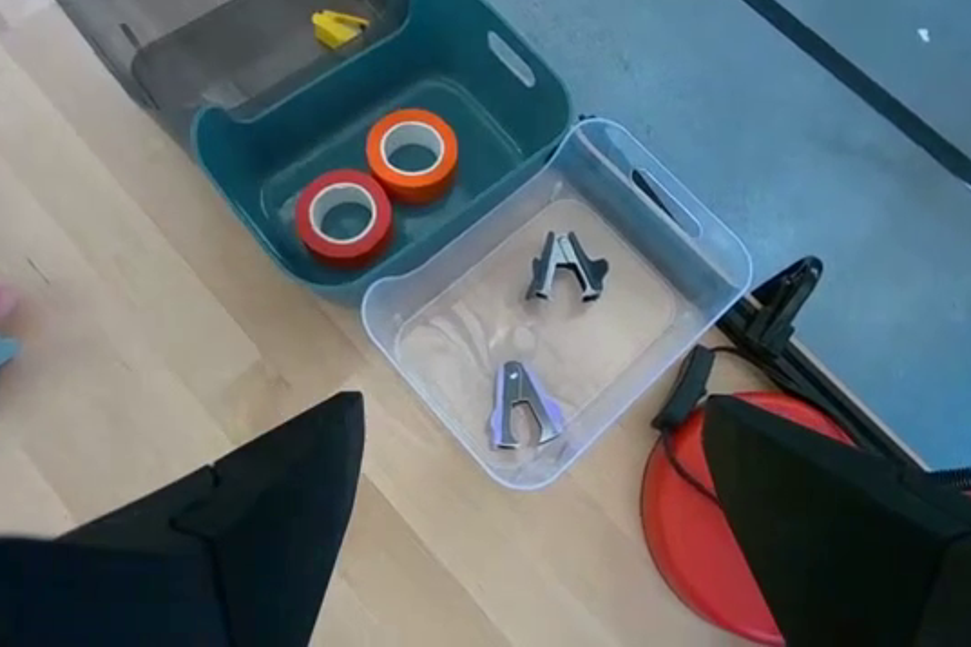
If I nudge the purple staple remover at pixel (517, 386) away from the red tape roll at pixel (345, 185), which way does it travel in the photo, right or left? right
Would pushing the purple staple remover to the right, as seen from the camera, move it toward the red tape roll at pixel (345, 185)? no
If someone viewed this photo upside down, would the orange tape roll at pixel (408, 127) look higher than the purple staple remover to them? no
